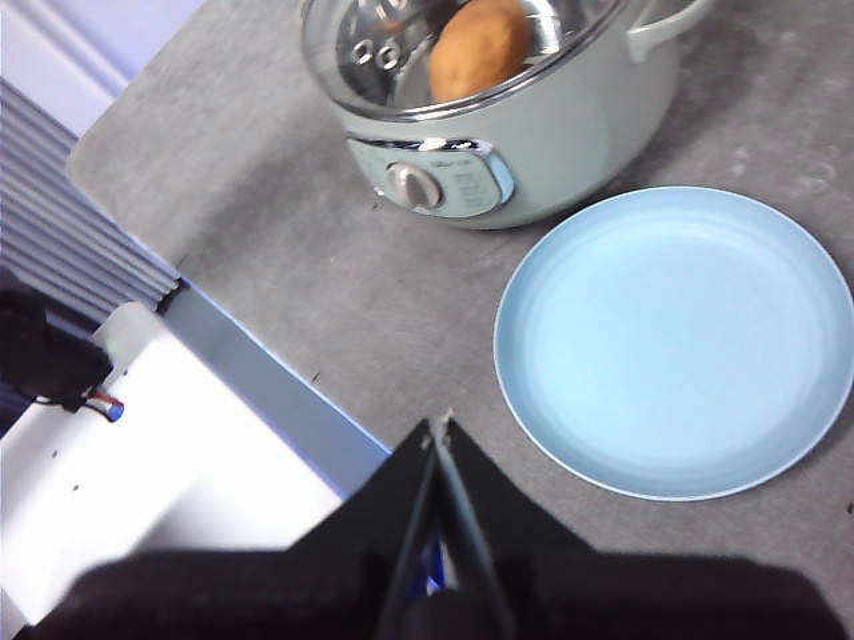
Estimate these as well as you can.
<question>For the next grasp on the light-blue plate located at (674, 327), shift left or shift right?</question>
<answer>right</answer>
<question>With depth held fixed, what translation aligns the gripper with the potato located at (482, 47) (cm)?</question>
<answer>3.1 cm right and 9.6 cm up</answer>
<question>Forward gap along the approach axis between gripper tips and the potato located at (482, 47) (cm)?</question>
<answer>33.2 cm</answer>
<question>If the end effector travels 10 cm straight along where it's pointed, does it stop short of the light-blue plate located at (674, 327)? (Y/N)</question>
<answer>Y</answer>
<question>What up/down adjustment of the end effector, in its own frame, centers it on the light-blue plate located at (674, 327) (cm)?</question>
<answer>6.8 cm down</answer>
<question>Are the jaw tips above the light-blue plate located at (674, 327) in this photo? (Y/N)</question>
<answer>N</answer>
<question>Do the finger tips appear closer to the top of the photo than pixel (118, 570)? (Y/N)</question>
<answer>Y</answer>
